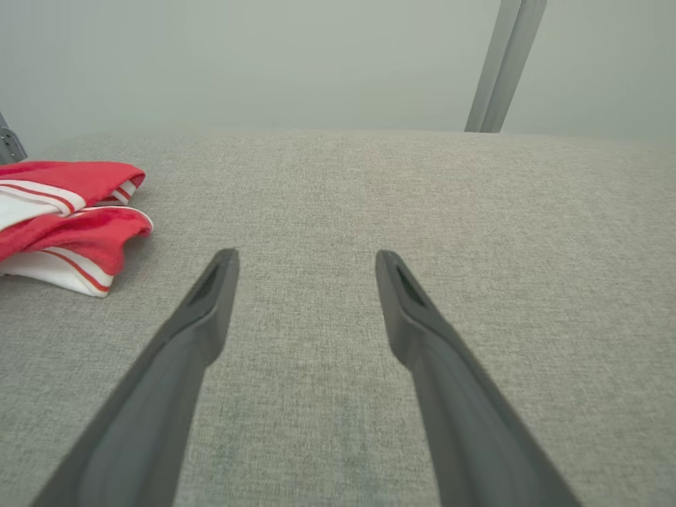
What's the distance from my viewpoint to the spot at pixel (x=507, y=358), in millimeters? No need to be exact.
Maybe 175 mm.
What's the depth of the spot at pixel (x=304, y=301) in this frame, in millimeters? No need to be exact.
I'd estimate 188 mm.
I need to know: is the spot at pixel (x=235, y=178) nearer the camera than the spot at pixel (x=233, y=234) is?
no
